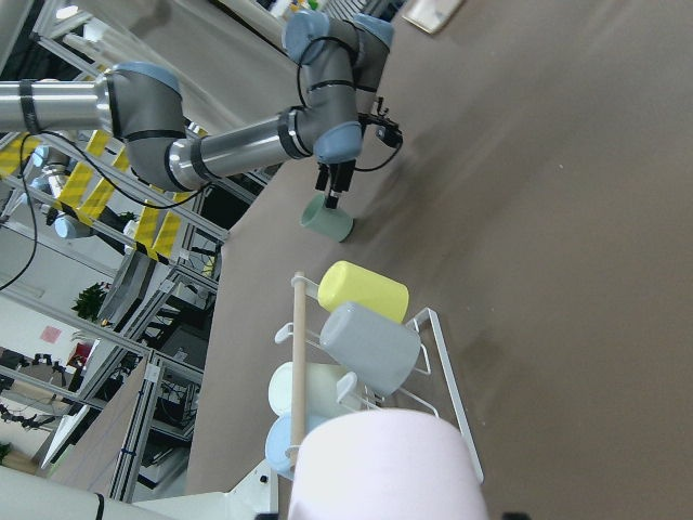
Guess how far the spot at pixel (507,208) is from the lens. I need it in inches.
Around 24.7 in.
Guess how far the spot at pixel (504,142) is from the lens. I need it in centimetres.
Around 70.4 cm.
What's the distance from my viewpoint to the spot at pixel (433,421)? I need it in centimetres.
Around 16.0 cm.
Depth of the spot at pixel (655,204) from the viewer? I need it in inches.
Around 18.2 in.
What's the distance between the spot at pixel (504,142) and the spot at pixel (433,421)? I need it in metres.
Around 0.615 m.
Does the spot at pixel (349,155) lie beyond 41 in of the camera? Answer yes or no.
No.
